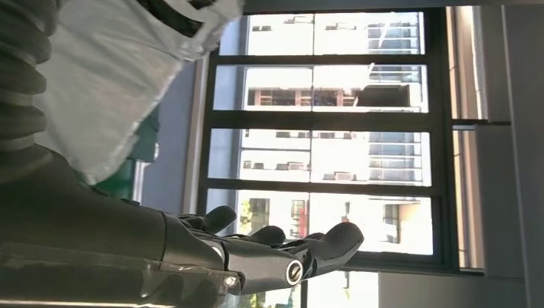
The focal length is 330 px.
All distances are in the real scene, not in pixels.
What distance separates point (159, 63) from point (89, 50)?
73 mm

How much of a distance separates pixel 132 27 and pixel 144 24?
13mm

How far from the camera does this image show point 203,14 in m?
0.368

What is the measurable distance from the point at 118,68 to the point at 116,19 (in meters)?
0.051

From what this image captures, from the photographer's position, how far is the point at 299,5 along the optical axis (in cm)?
41.3

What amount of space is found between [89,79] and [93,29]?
0.052 m

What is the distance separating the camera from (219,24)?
0.390 meters

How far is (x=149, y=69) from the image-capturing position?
1.232ft

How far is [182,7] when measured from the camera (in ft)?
1.153

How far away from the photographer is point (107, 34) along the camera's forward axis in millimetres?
336

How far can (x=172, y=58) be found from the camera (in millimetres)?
388

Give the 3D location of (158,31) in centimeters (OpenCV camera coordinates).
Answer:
(-12.3, -13.3, 35.5)

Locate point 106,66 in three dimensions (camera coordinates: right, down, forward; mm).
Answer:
(-177, -94, 351)

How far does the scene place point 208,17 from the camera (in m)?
0.373

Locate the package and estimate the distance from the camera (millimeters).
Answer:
(125, 46), 350 millimeters
